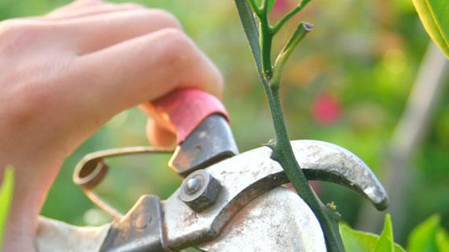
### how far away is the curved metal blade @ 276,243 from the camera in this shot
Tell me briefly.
Somewhere near 42.7 cm.

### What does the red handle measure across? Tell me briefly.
Looks like 2.3 cm.

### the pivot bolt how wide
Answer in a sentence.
I'd estimate 1.5 cm.

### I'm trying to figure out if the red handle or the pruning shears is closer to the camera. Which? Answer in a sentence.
That would be the pruning shears.

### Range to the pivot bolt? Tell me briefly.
47.1 cm or so.

